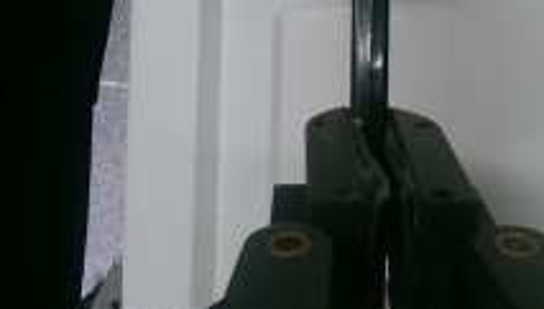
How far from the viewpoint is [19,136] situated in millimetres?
1103

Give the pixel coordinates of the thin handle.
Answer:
(366, 8)

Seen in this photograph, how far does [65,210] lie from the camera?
1.212 m

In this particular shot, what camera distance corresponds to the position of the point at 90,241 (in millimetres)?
1267

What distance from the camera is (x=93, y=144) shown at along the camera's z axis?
4.093 feet

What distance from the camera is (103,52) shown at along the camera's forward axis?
1229mm

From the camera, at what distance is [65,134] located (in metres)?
1.188

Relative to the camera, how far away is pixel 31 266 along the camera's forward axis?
1159 millimetres
